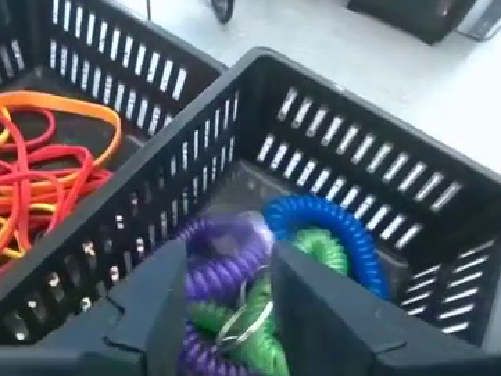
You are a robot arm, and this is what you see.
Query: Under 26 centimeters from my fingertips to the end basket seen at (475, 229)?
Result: Yes
